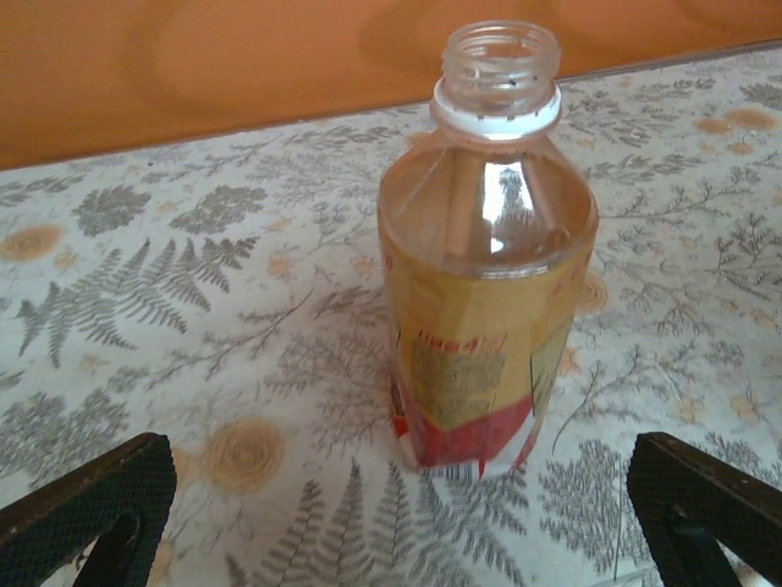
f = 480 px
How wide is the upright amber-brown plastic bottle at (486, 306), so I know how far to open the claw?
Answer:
60 mm
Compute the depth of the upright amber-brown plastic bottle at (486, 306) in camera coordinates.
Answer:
130 mm
